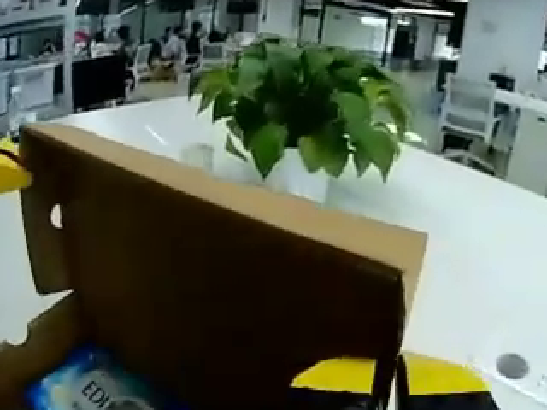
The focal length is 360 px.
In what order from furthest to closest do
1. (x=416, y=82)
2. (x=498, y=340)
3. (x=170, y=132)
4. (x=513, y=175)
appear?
(x=416, y=82) > (x=513, y=175) > (x=170, y=132) > (x=498, y=340)

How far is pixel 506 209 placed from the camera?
660 millimetres

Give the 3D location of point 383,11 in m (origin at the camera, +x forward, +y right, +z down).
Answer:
(4.829, 1.539, -3.015)

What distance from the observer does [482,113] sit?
2639 millimetres

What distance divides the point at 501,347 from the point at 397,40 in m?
5.494

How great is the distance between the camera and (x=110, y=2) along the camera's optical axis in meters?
4.990

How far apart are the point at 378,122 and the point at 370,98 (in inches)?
1.58

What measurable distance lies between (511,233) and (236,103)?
544mm

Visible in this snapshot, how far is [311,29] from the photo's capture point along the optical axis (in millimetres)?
5324

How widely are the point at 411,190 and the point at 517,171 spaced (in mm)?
2450

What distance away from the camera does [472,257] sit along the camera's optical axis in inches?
20.07

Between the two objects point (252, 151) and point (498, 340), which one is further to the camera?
point (252, 151)

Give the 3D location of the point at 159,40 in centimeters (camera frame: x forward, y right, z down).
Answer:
(543.8, -207.1, -262.7)

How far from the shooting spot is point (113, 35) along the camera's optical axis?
5173 mm

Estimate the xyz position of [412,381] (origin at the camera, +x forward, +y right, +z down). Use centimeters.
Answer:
(8.1, 3.3, 4.7)

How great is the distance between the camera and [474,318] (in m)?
0.387

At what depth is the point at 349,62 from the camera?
1.715ft

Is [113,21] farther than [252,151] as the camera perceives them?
Yes

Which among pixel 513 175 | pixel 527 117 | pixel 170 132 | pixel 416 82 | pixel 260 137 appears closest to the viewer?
pixel 260 137

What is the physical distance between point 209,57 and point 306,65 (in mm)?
5157

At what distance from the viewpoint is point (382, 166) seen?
53.4 cm

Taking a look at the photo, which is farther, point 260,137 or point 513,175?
point 513,175

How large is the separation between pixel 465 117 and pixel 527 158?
2.189ft
